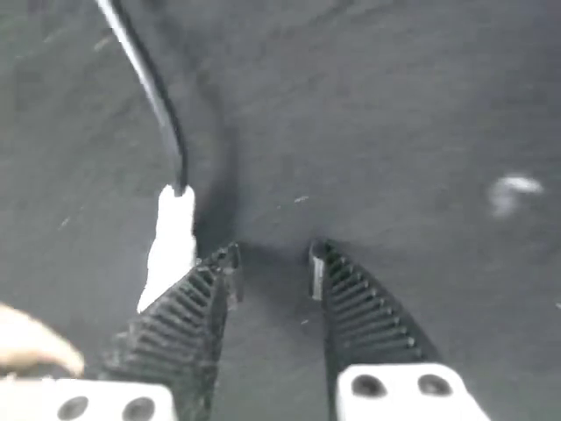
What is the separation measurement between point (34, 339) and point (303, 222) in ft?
0.367

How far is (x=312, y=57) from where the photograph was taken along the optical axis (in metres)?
0.099

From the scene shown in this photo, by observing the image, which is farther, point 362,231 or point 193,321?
point 362,231

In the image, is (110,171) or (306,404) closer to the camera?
(110,171)

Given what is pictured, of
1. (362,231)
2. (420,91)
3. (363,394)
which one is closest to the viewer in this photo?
(363,394)

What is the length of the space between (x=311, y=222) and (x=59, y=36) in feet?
0.273

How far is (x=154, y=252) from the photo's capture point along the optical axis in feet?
0.415

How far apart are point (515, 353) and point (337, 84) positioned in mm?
115

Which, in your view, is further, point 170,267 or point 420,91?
point 170,267

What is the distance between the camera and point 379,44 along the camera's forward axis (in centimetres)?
9.7

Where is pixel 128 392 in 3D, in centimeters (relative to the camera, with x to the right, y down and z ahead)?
(-2.7, 3.5, 7.5)

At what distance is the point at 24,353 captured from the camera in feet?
0.502

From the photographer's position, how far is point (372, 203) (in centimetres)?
11.7

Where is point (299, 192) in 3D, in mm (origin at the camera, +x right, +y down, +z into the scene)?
(7, -4, 117)

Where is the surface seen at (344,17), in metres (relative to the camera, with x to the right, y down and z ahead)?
(0.016, -0.044, 0.094)

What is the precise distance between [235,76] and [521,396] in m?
0.157

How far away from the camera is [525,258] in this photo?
0.401 ft

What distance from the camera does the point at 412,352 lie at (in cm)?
8.8

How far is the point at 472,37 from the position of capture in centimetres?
9.5

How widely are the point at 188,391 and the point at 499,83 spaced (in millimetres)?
102

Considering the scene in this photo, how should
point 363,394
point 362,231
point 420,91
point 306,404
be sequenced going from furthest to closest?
point 306,404 → point 362,231 → point 420,91 → point 363,394

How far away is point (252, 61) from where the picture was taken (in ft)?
0.328

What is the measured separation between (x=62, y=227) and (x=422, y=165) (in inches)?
4.27
